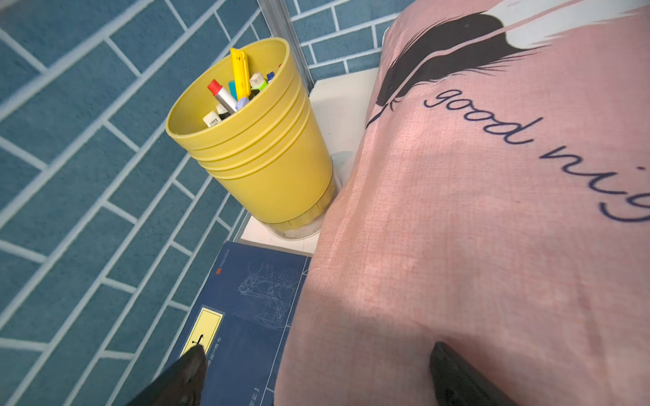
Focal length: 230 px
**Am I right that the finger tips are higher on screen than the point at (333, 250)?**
Nope.

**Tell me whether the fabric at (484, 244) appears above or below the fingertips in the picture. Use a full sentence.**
The fabric at (484, 244) appears above the fingertips in the picture.

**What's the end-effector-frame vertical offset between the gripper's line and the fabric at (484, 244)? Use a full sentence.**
In the gripper frame, the vertical correction needed to align with the fabric is 1.0 inches up.

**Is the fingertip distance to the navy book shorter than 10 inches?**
yep

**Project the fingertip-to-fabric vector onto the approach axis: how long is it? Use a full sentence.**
The gripper's remaining advance to be level with the fabric is 1.1 inches.

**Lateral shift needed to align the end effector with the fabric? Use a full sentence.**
The lateral move that lines the hand up with the fabric is 3.1 inches right.

